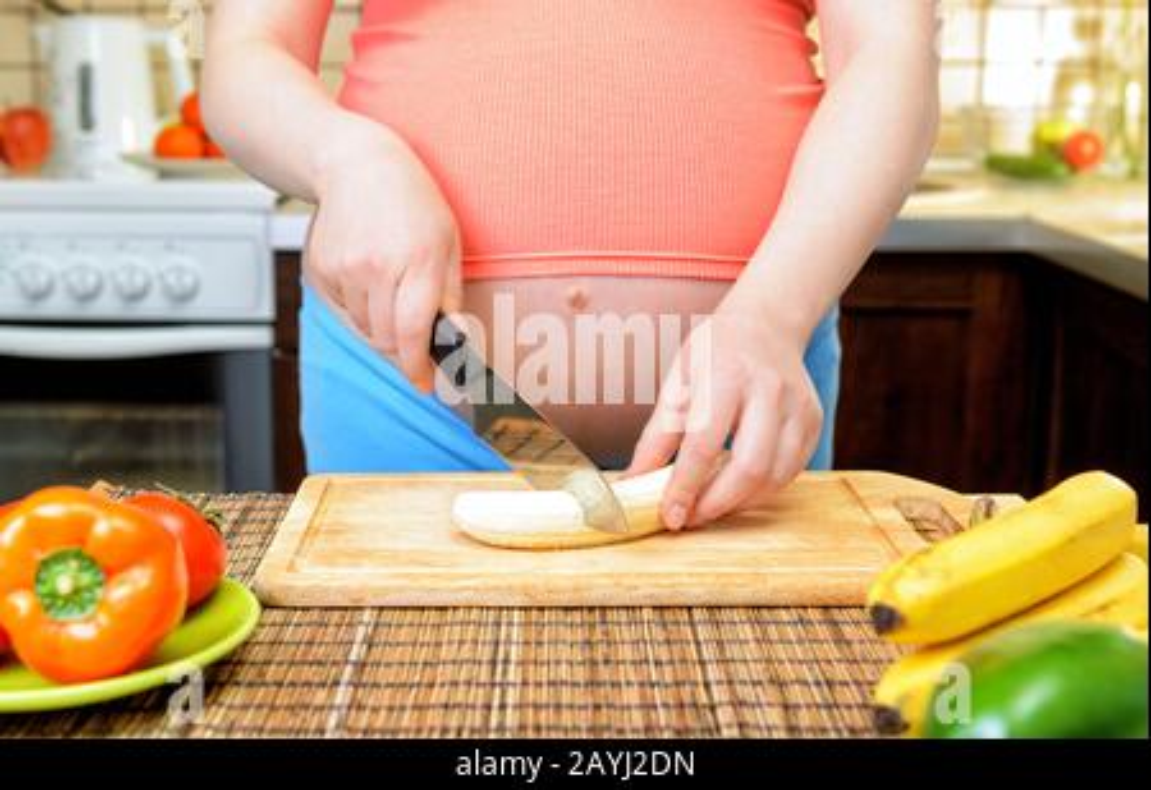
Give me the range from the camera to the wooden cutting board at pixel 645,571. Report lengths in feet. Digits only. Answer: 4.8
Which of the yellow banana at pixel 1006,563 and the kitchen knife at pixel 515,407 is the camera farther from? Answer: kitchen knife
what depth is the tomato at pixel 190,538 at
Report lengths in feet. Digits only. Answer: 4.5
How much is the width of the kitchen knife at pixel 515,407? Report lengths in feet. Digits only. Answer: 0.1
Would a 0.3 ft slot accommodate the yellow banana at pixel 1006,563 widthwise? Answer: Yes
